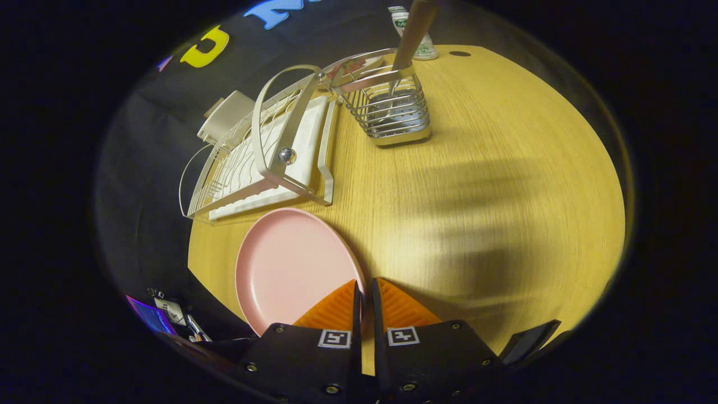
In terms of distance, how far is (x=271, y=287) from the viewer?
0.19 meters

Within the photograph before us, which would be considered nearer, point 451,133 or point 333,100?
point 451,133

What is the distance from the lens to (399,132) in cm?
16.6

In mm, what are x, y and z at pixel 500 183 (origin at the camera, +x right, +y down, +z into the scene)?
(121, -26, 129)

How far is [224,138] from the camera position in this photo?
382mm

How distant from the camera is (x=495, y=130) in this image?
142 mm

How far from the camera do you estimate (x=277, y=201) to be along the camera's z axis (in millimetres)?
220

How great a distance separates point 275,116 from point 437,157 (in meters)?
0.43

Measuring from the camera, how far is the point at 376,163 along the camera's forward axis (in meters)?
0.19

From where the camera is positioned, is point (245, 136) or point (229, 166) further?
point (245, 136)

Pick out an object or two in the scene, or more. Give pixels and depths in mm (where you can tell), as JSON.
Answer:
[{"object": "basket", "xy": [393, 110]}, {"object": "spoon", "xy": [412, 34]}, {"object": "plate", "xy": [292, 269], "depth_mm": 188}, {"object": "bench", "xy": [505, 196], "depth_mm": 124}, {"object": "rack", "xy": [263, 157]}]

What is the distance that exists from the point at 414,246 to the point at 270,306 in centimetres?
19.9

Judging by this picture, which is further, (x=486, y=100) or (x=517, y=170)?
(x=486, y=100)

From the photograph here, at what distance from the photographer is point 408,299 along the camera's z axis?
0.10m

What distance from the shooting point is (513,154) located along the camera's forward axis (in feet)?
0.42

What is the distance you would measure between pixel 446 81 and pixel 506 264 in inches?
11.33

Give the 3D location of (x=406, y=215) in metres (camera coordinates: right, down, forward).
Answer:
(0.038, 0.006, 0.159)

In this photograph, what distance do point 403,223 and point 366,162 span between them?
9.1cm
